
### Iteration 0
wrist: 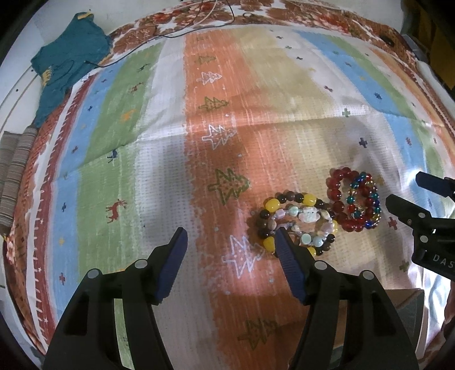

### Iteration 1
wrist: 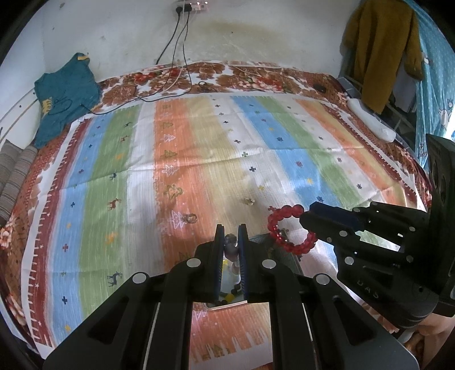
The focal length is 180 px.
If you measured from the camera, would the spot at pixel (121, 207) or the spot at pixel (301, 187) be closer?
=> the spot at pixel (121, 207)
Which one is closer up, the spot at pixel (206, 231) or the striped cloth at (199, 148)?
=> the spot at pixel (206, 231)
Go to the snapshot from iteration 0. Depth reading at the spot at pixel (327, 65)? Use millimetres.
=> 255 millimeters
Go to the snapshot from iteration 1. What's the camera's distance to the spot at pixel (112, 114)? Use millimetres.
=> 533 millimeters
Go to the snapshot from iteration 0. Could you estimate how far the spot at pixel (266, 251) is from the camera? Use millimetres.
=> 150 millimeters
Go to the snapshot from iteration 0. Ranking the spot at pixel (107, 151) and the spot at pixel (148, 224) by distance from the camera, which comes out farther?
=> the spot at pixel (107, 151)
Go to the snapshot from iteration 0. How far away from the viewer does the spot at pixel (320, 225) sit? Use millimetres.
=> 154 millimeters
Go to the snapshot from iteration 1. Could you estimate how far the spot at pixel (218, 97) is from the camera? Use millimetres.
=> 657 millimeters
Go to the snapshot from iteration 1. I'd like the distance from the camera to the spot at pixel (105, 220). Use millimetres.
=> 285 millimeters
